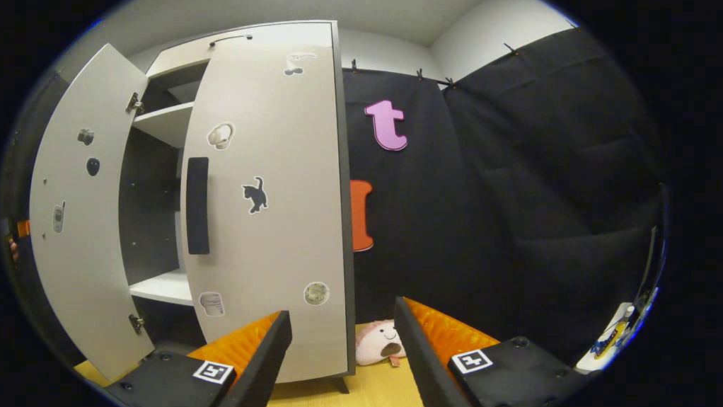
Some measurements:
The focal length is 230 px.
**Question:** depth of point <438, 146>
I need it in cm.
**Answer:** 106.3cm

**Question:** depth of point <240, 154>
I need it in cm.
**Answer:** 31.6cm

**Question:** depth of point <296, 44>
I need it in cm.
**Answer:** 37.4cm

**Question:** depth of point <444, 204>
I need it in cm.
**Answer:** 104.1cm

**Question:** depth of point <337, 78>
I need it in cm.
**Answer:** 40.1cm

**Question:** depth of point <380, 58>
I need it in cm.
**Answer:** 135.7cm

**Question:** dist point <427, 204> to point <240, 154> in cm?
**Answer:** 86.9cm

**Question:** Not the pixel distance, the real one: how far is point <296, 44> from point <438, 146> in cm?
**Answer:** 86.9cm

